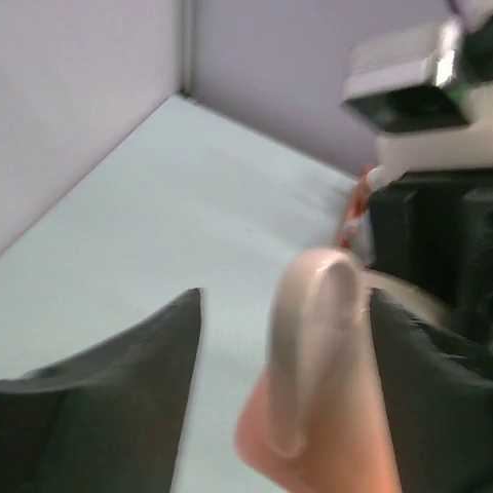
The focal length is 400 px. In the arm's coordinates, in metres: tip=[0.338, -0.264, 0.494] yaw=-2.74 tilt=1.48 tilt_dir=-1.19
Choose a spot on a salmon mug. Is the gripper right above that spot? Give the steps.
Salmon mug: pixel (312, 430)
Spot straight below the gripper: (285, 297)
Offset right in the image ≈ 0.015 m
Offset up in the image ≈ -0.042 m
Image right, in the arm's axes = (cos(yaw), sin(yaw)) = (cos(-2.74), sin(-2.74)) = (-0.920, -0.391)
Image up, in the arm's axes = (-sin(yaw), cos(yaw)) = (0.391, -0.920)
Move = offset right × image right + offset up × image up = 0.015 × (-0.920, -0.391) + (-0.042) × (0.391, -0.920) = (-0.030, 0.033) m
New position = tip + move = (0.338, -0.264) + (-0.030, 0.033) = (0.308, -0.231) m
Length of the move = √((-0.030)² + 0.033²) = 0.045 m
Lined up (within 0.02 m)? 0.045 ≥ 0.02, so no
